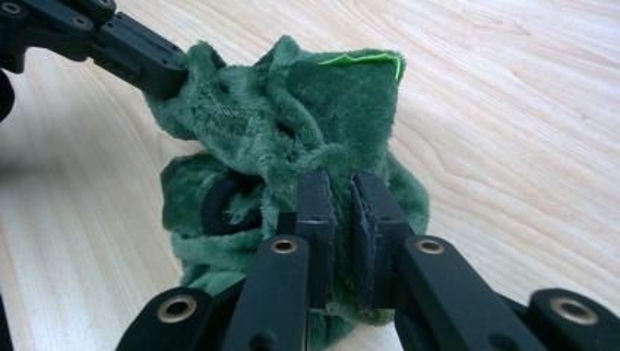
Query: How much farther from the viewer is the spot at pixel (59, 266) than the spot at pixel (418, 223)? Roughly is fine.
Result: 0.05m
Query: Range to the spot at pixel (376, 135)? Roughly is fine.
Result: 0.11m
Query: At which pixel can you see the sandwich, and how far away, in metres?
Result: I can't spot any sandwich.
Query: Figure out whether the spot at pixel (492, 136) or the green plush cloth located at (293, 125) is nearer the camera.
Result: the green plush cloth located at (293, 125)
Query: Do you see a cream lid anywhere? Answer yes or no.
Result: no
